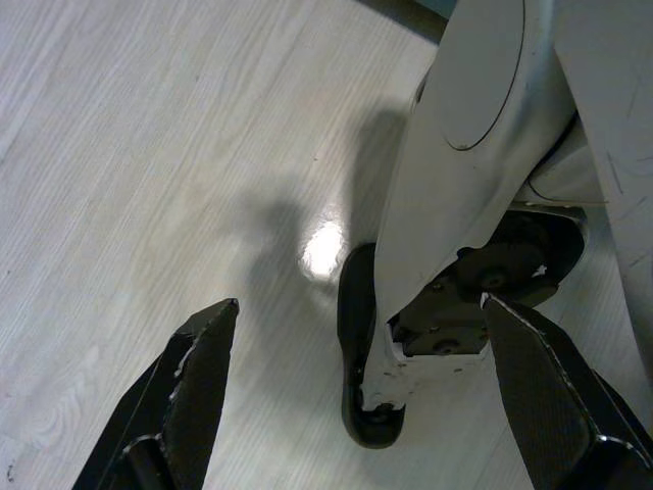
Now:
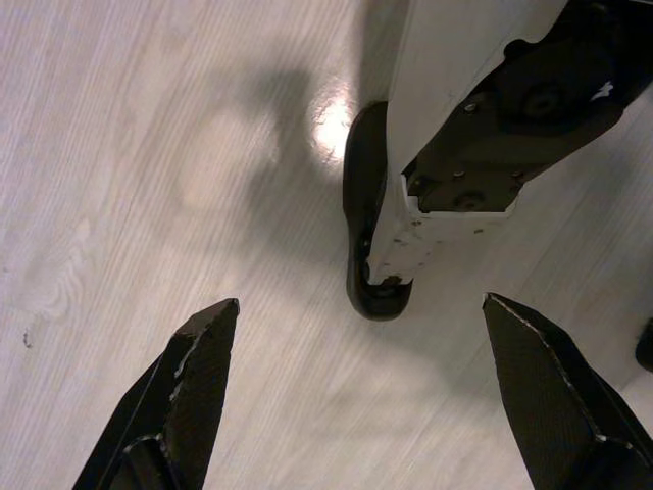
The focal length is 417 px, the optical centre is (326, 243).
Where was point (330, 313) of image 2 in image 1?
[324, 443]
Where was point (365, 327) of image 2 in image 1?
[359, 458]
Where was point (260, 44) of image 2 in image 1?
[268, 196]
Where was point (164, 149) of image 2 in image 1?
[178, 281]
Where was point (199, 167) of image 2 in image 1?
[207, 298]
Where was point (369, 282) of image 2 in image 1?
[363, 408]
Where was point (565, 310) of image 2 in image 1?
hidden
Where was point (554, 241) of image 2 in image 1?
hidden
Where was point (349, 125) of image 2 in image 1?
[342, 262]
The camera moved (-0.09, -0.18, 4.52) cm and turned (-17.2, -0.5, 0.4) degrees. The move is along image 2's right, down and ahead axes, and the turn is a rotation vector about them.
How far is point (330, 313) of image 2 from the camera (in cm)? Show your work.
Same point in image 1: (324, 443)
Lens distortion: small
Without the rotation = (324, 443) rotated by (17.2, 0.5, -0.4) degrees = (329, 305)
Shift in y = 305 - 313 = -8 px, too small to triangulate
Estimated depth ≈ 46.7 cm
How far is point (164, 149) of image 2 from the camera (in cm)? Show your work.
Same point in image 1: (178, 281)
Lens distortion: small
Without the rotation = (178, 281) rotated by (17.2, 0.5, -0.4) degrees = (179, 156)
Shift in x = 179 - 164 = 15 px
Pixels from centre = 179 - 326 = -147 px
Depth = (focal length × move right - pixels from centre × move ahead) / shift = (417 × (-0.09) - (-147) × 4.52) / 15 = (-37.53 - (-664.44)) / 15 = 626.91 / 15 = 41.8 cm
